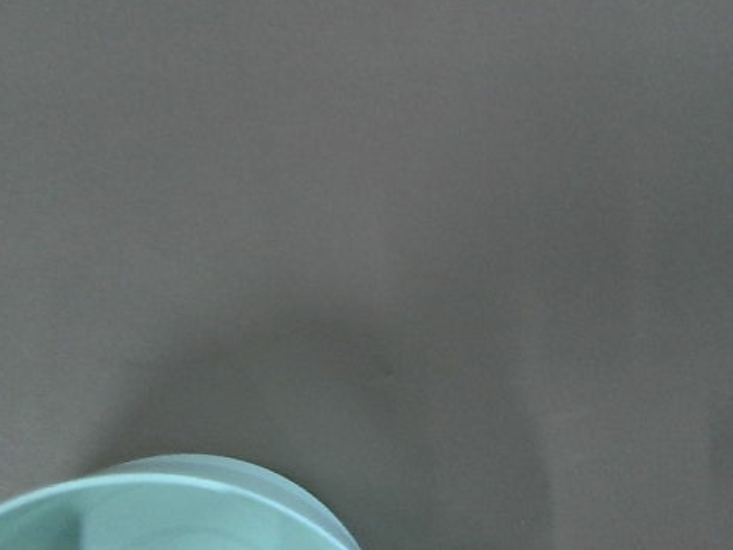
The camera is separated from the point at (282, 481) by 172 millimetres.
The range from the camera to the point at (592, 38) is 165 millimetres.
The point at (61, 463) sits 171 millimetres from the camera.
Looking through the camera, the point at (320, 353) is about 170 millimetres away.
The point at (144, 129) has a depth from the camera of 164 millimetres.
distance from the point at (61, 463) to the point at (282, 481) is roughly 52 millimetres
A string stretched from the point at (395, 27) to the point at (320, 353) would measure 76 millimetres.
